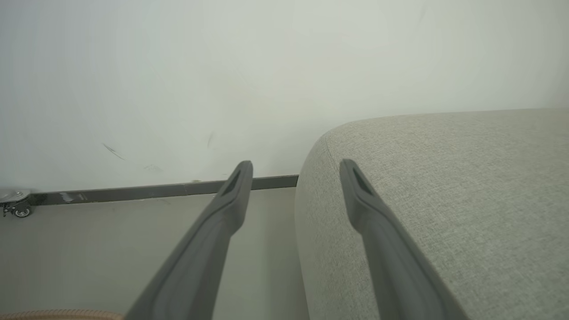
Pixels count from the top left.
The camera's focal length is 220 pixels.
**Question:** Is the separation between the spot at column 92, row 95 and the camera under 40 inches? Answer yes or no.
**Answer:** yes

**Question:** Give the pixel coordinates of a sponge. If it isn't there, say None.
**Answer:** None

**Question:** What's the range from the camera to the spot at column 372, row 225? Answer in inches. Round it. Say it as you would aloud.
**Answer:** three inches

